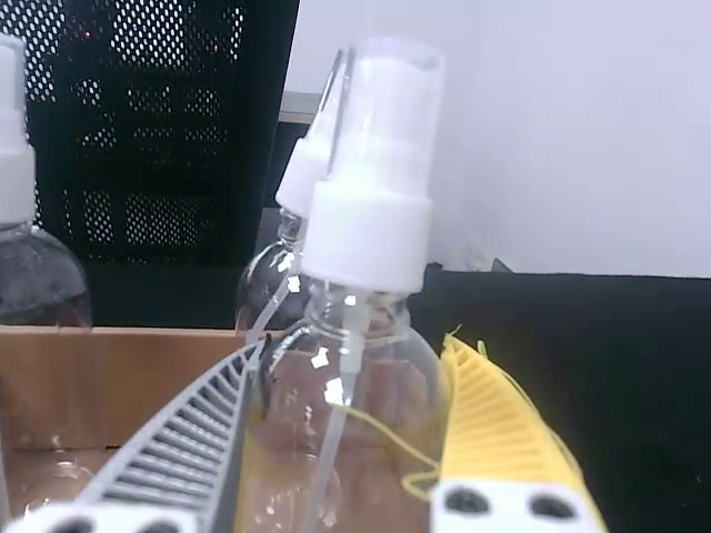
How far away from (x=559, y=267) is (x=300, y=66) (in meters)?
0.939

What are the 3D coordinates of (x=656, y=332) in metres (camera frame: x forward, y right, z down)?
(0.368, 0.228, 0.053)

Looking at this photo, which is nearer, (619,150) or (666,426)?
(666,426)

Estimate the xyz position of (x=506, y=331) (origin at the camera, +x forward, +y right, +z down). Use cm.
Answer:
(34.1, 11.0, 4.8)

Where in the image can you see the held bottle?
(362, 323)

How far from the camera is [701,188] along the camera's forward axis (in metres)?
0.799

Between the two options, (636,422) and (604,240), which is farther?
(604,240)

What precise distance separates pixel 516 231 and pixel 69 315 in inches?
50.46

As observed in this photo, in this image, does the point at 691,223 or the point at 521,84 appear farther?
the point at 521,84

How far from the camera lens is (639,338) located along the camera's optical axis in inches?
14.06

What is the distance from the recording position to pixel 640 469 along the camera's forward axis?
23.5 centimetres

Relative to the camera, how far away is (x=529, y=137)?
1.258 meters

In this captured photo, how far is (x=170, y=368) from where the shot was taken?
181mm

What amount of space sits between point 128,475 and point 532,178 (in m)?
1.288

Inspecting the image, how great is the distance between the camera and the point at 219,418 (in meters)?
0.095

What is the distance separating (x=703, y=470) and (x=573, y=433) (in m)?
0.060

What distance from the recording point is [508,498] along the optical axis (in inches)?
2.85

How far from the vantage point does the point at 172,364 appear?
18.1cm
